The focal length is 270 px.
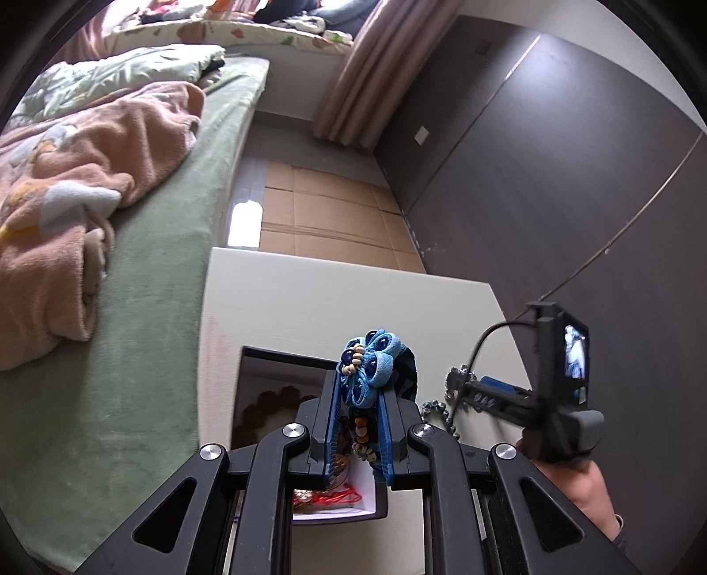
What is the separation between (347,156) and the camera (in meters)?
1.460

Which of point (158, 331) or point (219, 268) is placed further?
point (219, 268)

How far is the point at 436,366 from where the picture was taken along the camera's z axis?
0.303 metres

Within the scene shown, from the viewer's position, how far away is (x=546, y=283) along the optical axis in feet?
2.076

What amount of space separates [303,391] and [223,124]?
0.534 metres

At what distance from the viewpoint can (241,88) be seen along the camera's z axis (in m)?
0.562

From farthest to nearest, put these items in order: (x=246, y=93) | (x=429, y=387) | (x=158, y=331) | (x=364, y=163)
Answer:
(x=364, y=163), (x=246, y=93), (x=429, y=387), (x=158, y=331)

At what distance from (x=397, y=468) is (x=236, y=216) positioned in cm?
99.8

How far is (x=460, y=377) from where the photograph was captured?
10.58 inches

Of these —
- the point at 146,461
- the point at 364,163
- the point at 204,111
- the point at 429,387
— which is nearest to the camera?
the point at 146,461

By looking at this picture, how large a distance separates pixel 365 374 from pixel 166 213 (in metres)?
0.306

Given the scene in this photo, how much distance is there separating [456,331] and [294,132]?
1624 millimetres

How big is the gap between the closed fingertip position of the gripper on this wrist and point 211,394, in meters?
0.135

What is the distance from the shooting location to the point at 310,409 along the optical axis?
91mm

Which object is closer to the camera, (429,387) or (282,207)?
(429,387)

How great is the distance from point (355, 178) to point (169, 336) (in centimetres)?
136.1

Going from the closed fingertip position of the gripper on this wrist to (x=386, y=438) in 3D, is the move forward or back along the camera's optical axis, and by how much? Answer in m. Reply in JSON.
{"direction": "back", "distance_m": 0.054}

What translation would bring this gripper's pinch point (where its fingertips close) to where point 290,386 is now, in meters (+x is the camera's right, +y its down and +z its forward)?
(-0.051, 0.028, 0.074)

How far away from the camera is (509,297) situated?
0.752 meters

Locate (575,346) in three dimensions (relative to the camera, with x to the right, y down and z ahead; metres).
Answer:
(0.183, 0.033, 0.170)

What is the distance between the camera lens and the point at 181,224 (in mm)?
258

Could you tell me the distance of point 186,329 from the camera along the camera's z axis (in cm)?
20.9

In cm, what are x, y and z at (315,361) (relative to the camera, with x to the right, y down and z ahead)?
(-2.8, 3.8, 18.6)

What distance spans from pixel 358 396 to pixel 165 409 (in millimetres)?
168

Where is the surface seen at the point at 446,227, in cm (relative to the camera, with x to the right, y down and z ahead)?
(36.8, -32.4, 103.1)

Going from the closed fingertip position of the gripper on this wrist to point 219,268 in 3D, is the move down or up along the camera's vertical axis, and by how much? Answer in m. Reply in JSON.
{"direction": "up", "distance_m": 0.074}

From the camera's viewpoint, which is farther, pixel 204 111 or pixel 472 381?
pixel 204 111
